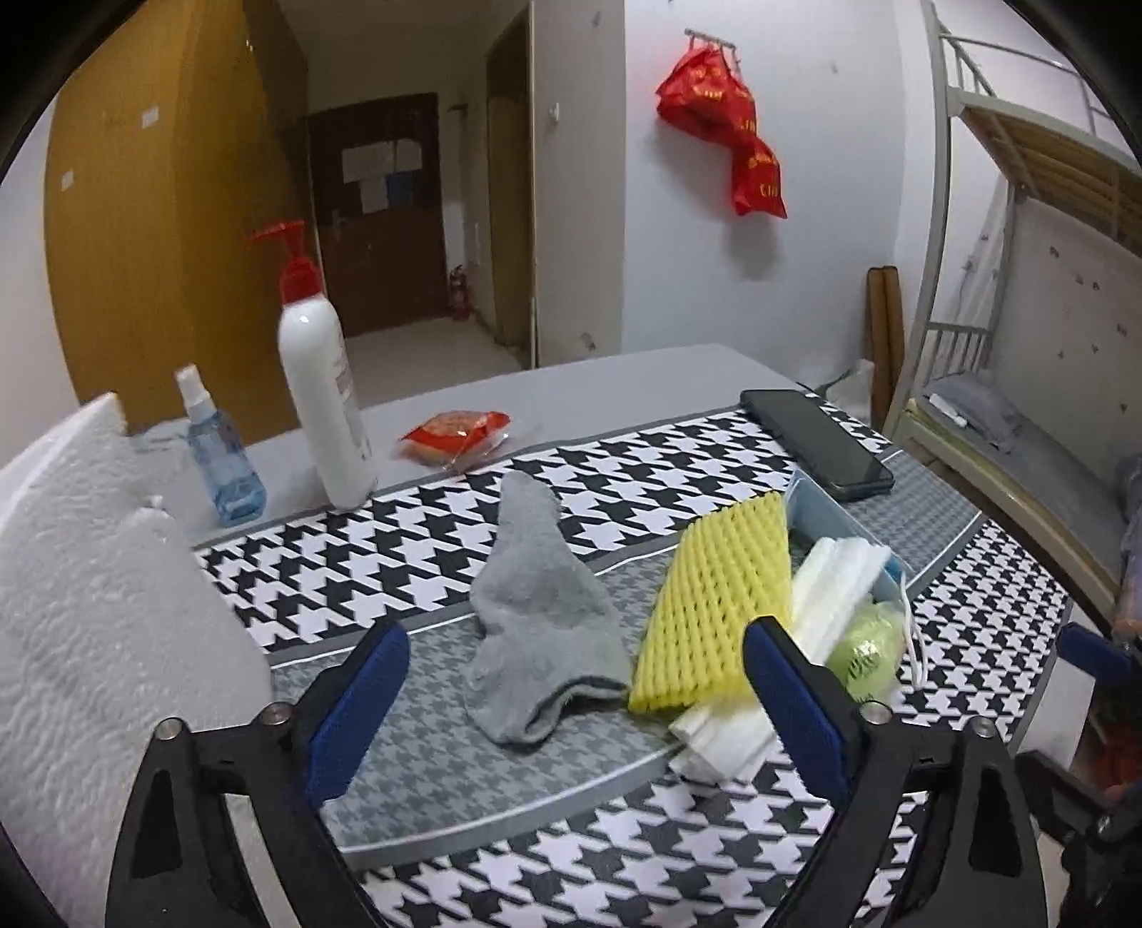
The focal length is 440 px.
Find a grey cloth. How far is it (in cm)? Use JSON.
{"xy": [553, 649], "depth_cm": 18.3}
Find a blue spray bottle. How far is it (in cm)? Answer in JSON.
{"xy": [235, 487], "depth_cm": 26.8}
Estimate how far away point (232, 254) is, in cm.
105.6
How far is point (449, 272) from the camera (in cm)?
325.9
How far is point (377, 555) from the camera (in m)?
0.252
